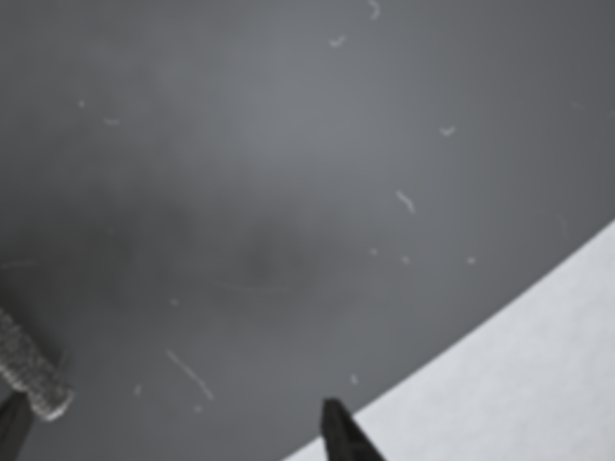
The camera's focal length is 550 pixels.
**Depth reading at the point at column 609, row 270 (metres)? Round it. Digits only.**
1.09

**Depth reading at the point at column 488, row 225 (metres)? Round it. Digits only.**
0.24

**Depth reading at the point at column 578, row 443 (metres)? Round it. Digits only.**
1.27

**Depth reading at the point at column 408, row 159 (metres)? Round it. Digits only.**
0.22

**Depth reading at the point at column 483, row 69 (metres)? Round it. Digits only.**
0.21

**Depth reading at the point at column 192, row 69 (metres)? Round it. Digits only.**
0.20

